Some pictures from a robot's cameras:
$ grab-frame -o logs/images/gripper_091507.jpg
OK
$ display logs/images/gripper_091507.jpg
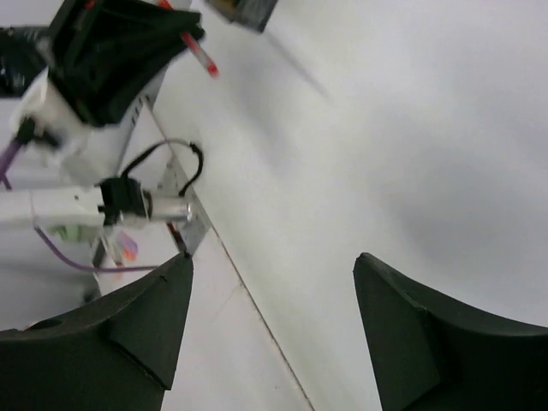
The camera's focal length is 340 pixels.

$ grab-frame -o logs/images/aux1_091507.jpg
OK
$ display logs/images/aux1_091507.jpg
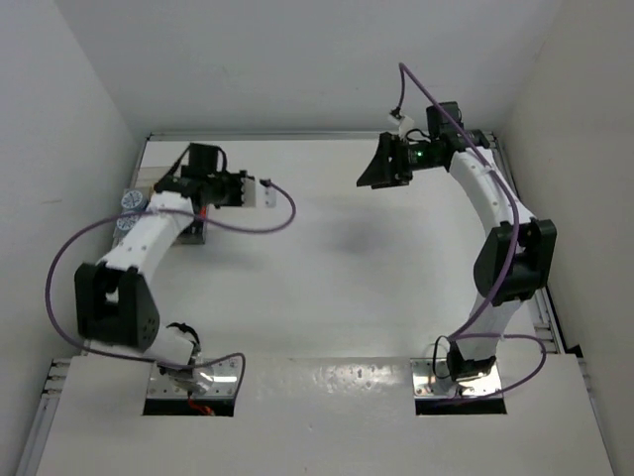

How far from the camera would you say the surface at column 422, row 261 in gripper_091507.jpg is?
about 35.0 centimetres
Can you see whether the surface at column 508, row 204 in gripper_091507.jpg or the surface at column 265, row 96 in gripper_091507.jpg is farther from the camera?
the surface at column 265, row 96 in gripper_091507.jpg
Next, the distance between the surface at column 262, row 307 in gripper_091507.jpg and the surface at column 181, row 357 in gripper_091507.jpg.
about 29.4 centimetres
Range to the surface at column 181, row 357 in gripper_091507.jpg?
about 70.3 centimetres
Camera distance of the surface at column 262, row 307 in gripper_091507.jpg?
about 52.9 centimetres
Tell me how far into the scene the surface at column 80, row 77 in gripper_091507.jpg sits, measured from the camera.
about 24.3 centimetres
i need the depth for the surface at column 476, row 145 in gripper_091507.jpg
about 31.3 centimetres
